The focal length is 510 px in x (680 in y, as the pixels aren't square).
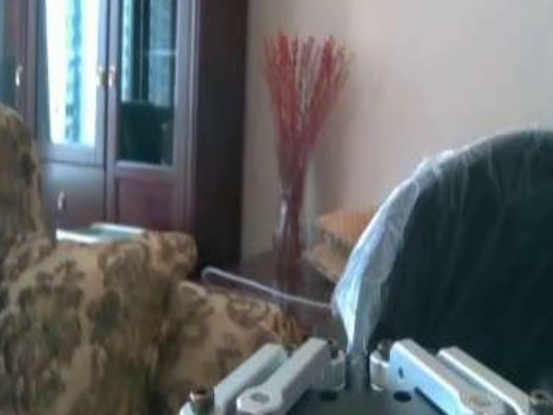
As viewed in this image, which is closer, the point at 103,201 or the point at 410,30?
the point at 410,30

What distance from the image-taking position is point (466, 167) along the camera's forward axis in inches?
8.87

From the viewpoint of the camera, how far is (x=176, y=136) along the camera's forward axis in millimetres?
2220

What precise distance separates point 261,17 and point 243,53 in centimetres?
16.6

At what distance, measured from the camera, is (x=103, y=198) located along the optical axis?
2.42 metres

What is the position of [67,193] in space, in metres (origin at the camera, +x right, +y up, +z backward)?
(-0.991, 0.056, -2.521)

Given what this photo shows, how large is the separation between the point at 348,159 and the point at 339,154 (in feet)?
0.16

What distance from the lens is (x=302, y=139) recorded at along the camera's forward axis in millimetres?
2218

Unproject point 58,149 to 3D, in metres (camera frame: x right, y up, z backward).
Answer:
(-1.046, 0.214, -2.539)

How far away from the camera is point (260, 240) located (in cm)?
252.2

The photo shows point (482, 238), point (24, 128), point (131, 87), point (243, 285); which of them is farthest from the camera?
point (131, 87)

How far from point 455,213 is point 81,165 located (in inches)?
97.05

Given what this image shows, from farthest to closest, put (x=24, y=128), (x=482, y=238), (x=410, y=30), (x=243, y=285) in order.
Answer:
(x=410, y=30) > (x=243, y=285) > (x=24, y=128) > (x=482, y=238)

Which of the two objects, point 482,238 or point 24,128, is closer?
point 482,238

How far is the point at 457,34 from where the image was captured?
206.6 cm

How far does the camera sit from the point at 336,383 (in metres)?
0.17

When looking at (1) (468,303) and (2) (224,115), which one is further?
(2) (224,115)

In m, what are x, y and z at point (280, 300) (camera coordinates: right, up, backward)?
(0.016, -0.230, -1.716)

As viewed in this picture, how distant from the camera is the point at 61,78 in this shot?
255.6 centimetres

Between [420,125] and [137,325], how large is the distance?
5.150 feet

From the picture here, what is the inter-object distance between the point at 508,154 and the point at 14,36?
2.93 m

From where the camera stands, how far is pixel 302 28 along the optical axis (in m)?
2.39

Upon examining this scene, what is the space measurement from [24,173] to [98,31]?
1.30 meters
